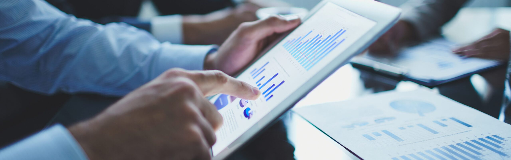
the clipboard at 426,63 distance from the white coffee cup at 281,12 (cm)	29
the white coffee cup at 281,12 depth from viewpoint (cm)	66
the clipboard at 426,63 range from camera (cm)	58
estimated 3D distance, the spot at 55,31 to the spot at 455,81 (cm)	66
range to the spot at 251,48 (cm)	53
